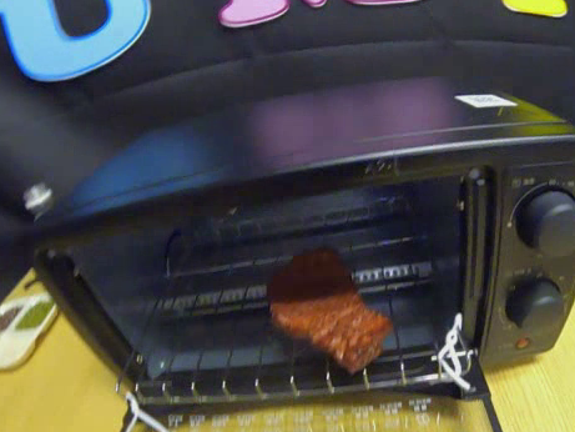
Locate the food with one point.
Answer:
[327, 312]

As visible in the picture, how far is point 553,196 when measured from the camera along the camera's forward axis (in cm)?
17.0

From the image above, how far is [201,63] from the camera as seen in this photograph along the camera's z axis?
2.121 feet

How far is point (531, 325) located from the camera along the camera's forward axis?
194mm

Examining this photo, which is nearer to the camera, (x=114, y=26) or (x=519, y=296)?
(x=519, y=296)

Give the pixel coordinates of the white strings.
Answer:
(452, 356)

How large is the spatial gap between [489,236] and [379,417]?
162 mm

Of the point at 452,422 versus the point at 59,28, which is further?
the point at 59,28

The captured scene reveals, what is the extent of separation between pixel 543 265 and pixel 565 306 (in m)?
0.047

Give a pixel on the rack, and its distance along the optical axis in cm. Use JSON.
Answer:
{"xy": [293, 372], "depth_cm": 23.8}

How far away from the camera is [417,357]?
22.3 centimetres

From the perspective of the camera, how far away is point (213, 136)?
0.273m

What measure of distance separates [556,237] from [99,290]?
0.259 metres

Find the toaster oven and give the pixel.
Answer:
(356, 241)

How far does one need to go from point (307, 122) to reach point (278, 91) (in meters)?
0.458

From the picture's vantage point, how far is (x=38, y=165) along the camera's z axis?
2.275ft

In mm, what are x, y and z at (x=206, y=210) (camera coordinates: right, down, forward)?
(-36, -4, 180)

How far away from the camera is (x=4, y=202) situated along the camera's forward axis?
705 mm

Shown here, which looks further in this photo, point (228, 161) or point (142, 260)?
point (142, 260)

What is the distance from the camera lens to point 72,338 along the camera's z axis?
1.286ft

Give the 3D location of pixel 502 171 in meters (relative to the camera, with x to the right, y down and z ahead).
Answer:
(0.098, -0.027, 0.170)
